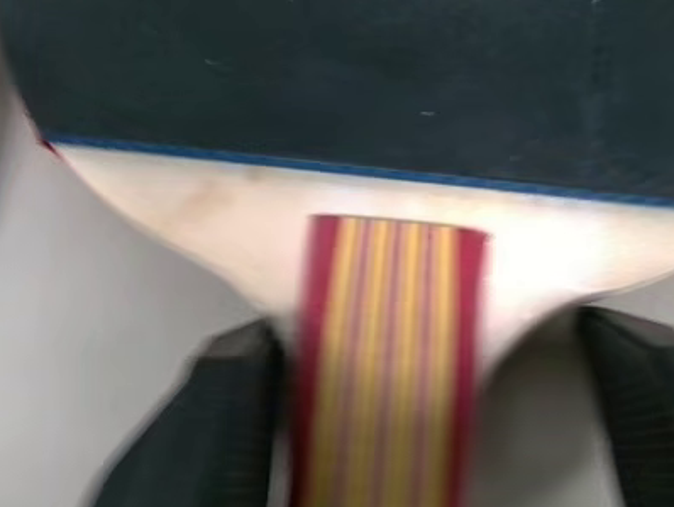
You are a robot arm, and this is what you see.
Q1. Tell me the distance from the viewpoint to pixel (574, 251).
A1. 0.094 meters

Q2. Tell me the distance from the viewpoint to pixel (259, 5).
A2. 0.102 meters

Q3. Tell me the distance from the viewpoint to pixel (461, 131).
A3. 0.100 meters

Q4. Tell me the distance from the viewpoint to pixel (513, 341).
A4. 0.092 meters

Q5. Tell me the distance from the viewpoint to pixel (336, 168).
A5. 0.100 meters

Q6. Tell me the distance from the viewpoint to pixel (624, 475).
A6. 0.085 meters

